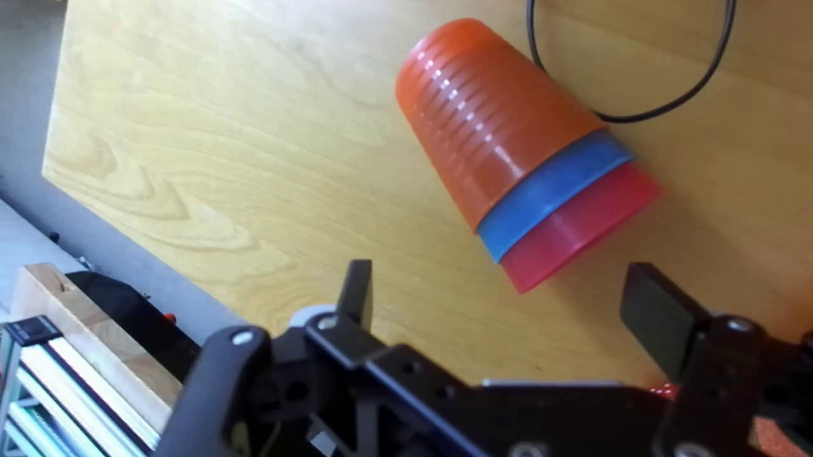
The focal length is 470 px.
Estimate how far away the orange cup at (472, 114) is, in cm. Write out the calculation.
Real span ≈ 6.0 cm
Opposite edges: (426, 153), (533, 65)
Apparent span = √((533 - 426)² + (153 - 65)²) = 139 px
Depth = focal length · real span / apparent span = 470 · 6.0 / 139 = 20.3 cm
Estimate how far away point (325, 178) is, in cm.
30.4
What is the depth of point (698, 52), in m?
0.21
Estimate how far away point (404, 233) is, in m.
0.29
